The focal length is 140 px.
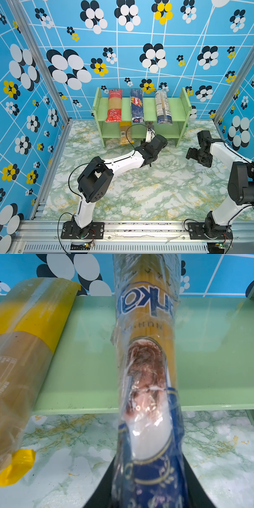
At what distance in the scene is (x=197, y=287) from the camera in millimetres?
328

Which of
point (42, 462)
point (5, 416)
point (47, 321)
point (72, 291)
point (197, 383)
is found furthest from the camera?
point (42, 462)

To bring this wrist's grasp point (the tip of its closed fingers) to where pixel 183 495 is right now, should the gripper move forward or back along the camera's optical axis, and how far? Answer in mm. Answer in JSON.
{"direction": "back", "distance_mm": 42}

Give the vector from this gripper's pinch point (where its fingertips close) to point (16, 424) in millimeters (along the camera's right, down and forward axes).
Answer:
(-101, -13, 36)

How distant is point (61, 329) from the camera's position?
0.20 meters

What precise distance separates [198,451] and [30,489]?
0.841 ft

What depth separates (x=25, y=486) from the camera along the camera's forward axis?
0.24m

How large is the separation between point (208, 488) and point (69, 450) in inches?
8.74

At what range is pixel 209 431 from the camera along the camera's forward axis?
239 millimetres

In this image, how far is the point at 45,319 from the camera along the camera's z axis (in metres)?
0.18

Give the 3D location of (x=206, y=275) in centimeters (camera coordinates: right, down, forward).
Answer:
(19.0, -23.9, 30.5)

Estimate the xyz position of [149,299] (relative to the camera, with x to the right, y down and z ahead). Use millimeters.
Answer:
(15, -48, 86)

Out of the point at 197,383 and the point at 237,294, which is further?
the point at 237,294

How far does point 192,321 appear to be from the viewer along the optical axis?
0.20 m

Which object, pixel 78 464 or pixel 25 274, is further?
pixel 25 274

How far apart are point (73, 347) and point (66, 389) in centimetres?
5.8

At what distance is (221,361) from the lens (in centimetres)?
16.1

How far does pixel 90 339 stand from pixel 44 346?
0.06 meters

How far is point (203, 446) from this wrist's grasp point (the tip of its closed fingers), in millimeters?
185

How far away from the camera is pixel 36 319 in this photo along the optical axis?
0.17 meters

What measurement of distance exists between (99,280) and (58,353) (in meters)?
0.25

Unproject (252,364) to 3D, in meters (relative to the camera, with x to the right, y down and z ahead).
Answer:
(0.155, -0.018, 0.153)

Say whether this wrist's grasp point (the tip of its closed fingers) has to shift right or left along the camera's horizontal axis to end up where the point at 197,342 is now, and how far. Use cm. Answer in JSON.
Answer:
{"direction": "right", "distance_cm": 8.1}

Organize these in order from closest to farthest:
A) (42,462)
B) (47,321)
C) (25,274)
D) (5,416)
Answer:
(5,416) < (47,321) < (42,462) < (25,274)

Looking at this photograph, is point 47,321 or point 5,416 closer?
point 5,416

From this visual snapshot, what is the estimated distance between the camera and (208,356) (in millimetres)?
166

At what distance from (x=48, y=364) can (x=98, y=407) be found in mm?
75
